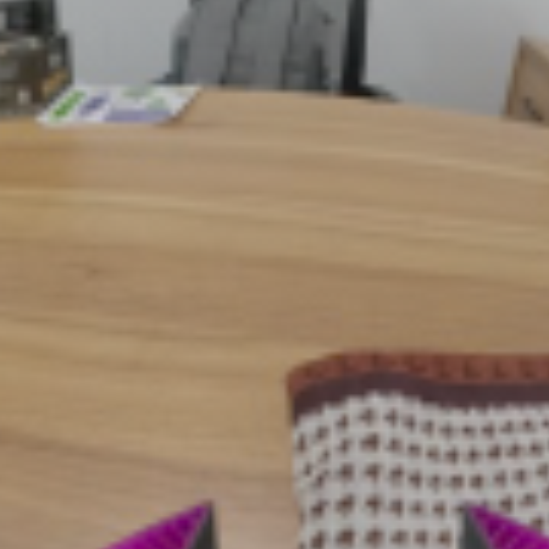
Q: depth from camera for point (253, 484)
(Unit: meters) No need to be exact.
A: Depth: 0.26 meters.
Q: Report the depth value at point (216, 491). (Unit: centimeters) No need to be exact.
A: 25 centimeters, roughly.
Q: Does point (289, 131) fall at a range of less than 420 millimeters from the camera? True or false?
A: false
